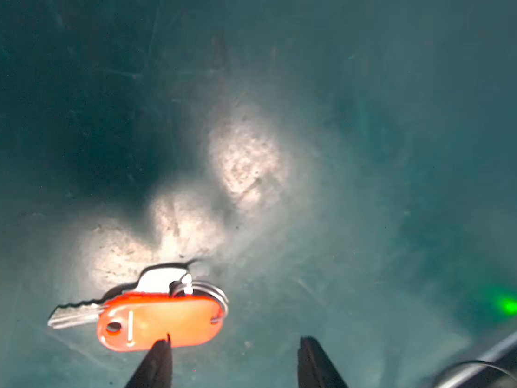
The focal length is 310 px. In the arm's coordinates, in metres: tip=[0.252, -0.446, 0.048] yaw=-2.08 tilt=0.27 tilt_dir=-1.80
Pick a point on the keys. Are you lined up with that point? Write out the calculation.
Keys: pixel (161, 322)
Going straight down, the gripper lands at: (208, 274)
Error right in the picture ≈ -0.019 m
Error up in the picture ≈ -0.017 m
Picture right, in the arm's axes = (cos(yaw), sin(yaw)) = (cos(-2.08), sin(-2.08)) = (-0.487, -0.873)
Picture up, in the arm's axes = (-sin(yaw), cos(yaw)) = (0.873, -0.487)
Move = error right · picture right + error up · picture up = -0.019 · (-0.487, -0.873) + (-0.017) · (0.873, -0.487) = (-0.006, 0.025) m
Target = tip + move = (0.252, -0.446) + (-0.006, 0.025) = (0.246, -0.421) m
Distance to move = √((-0.006)² + 0.025²) = 0.026 m
Lined up (within 0.02 m)? 0.026 ≥ 0.02, so no
